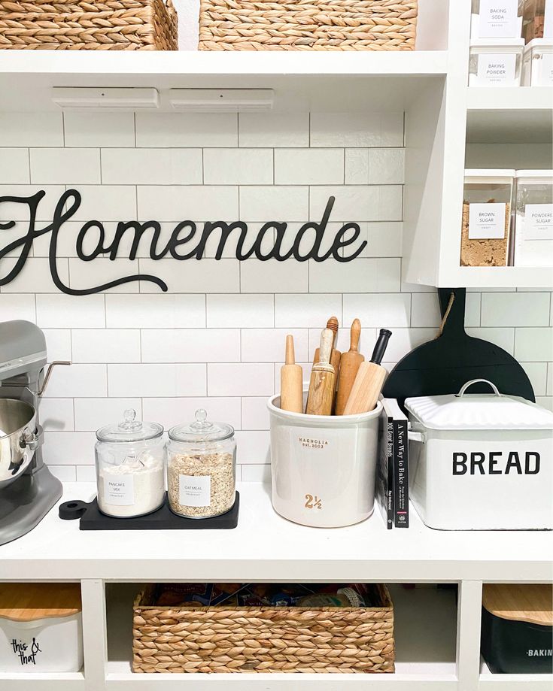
Q: what is distance of the black pizza peel @ [456, 360] to the camera
A: 1.94 meters
Q: What's the overall length of the glass canister @ [201, 468]?
A: 0.22 meters
Q: Teleop here, how wide is the glass jar with lid @ [130, 467] so I can set the jaws?
A: 0.14 meters
Q: I need the actual distance from the tapered rolling pin @ [348, 368] to the glass canister @ [201, 468], not the on-screen one.
A: 0.38 meters
Q: Along its longest axis, how long is the large wicker basket @ [263, 637]?
A: 0.49 meters
Q: What depth does the camera see the glass jar with lid @ [130, 467] at?
A: 1.75 meters
Q: real length of the glass jar with lid @ [130, 467]?
A: 0.22 meters
Q: How wide should I open the fingers to get around the glass canister @ [201, 468]?
A: 0.14 meters
